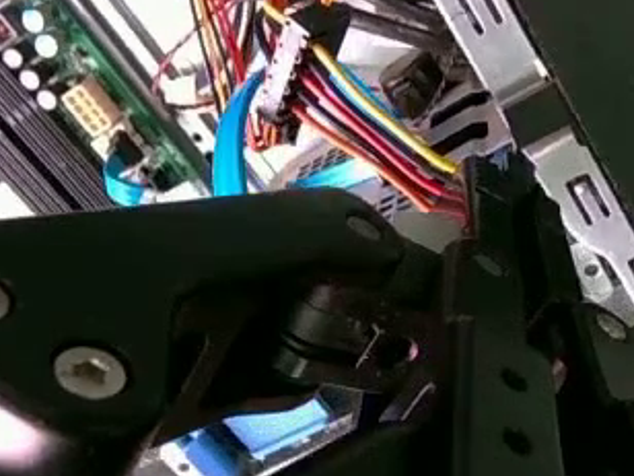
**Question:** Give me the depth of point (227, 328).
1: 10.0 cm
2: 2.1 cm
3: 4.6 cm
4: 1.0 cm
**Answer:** 1

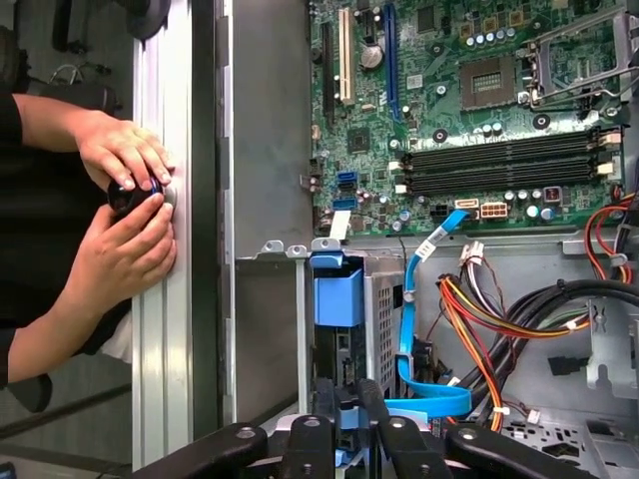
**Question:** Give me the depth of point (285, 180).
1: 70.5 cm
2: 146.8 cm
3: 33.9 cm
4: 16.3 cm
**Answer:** 3

